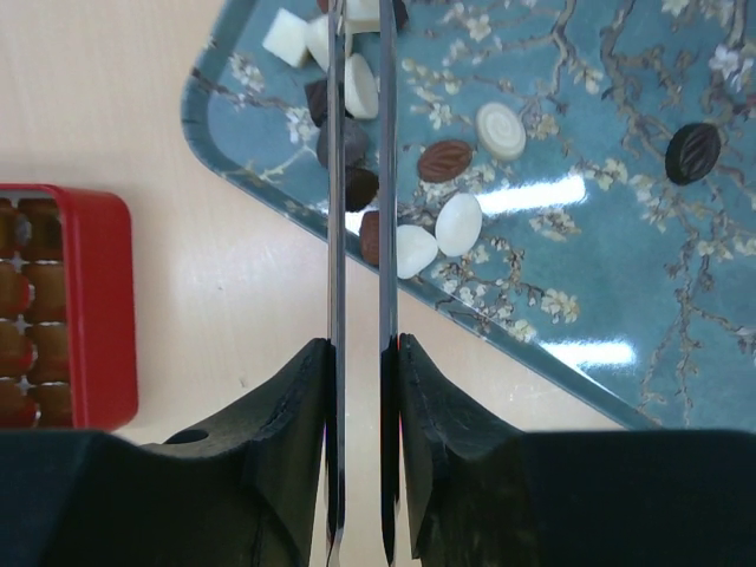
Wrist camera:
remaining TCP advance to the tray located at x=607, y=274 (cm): 11.4
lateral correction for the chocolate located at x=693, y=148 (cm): right 18.8
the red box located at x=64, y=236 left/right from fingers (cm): left 19.4
